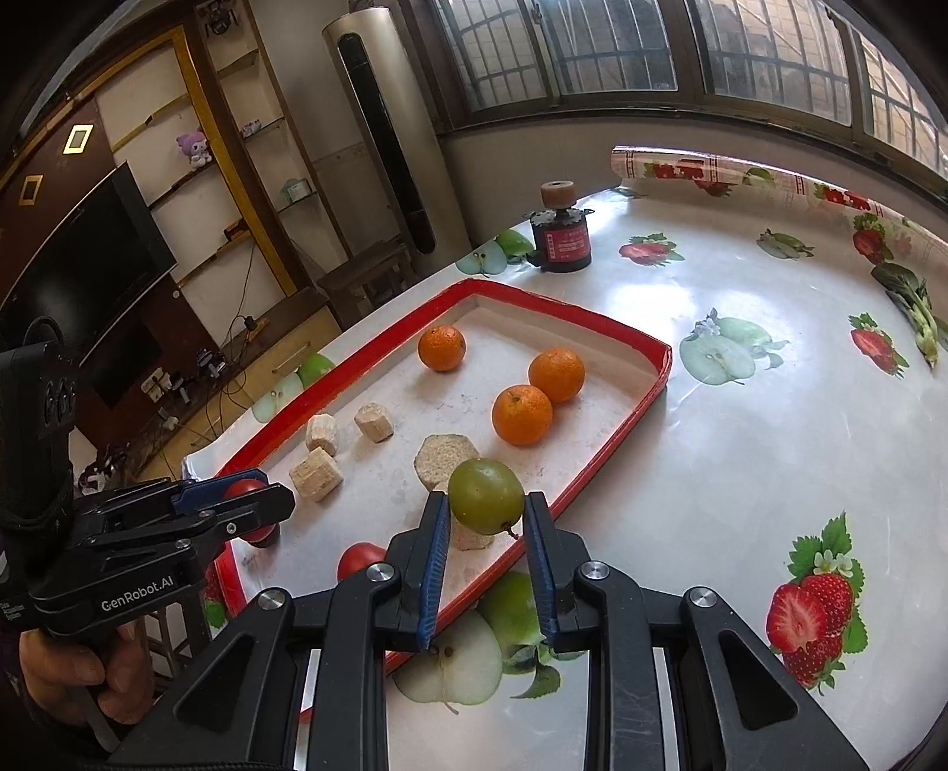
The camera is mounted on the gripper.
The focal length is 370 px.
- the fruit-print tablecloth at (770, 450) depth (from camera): 16cm.
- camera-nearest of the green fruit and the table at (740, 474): The green fruit.
